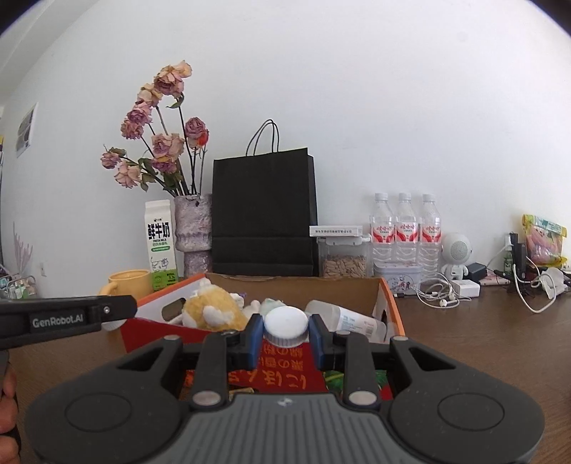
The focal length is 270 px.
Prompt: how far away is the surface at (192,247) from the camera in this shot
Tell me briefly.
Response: About 65.5 cm from the camera.

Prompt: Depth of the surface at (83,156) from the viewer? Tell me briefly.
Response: About 88.4 cm.

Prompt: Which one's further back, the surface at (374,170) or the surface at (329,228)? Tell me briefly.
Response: The surface at (374,170) is farther.

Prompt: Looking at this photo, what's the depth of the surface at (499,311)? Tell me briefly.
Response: Approximately 37.7 cm.

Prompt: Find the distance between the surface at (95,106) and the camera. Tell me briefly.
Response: The surface at (95,106) sits about 83.5 cm away.

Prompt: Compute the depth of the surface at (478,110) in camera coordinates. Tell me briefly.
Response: The camera is 52.0 cm from the surface at (478,110).

